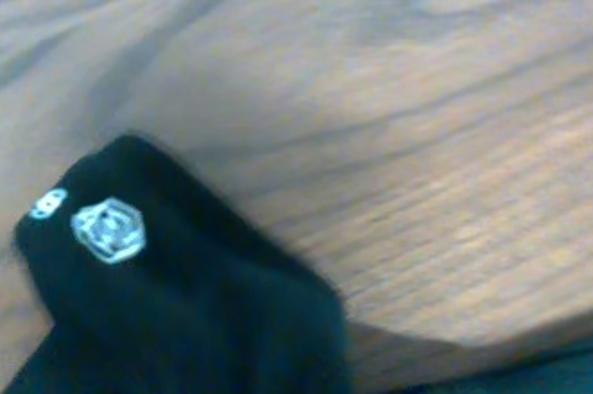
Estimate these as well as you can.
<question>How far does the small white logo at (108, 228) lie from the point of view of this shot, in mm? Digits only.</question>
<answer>169</answer>
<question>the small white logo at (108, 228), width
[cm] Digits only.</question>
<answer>1.9</answer>
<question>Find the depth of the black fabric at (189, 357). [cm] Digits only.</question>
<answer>15.7</answer>
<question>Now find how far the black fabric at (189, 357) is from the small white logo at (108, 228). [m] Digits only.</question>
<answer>0.045</answer>
